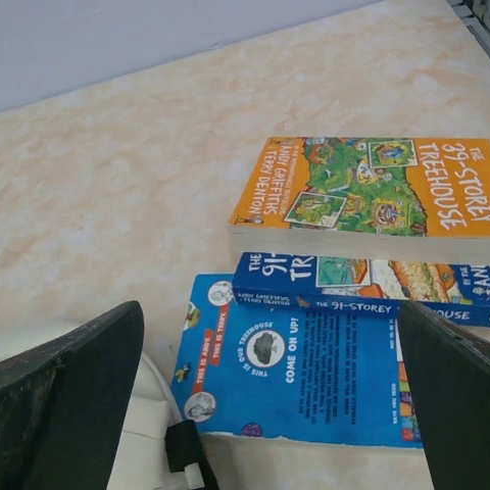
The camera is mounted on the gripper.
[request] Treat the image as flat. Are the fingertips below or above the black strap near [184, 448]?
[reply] above
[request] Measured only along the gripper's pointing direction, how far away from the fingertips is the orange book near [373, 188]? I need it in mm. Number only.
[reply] 181
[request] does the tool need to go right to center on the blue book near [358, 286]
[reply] yes
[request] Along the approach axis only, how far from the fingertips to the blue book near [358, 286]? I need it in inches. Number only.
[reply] 3.9
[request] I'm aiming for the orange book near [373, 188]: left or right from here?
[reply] right
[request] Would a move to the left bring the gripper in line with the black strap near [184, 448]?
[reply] yes
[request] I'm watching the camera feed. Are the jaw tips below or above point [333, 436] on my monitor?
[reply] above
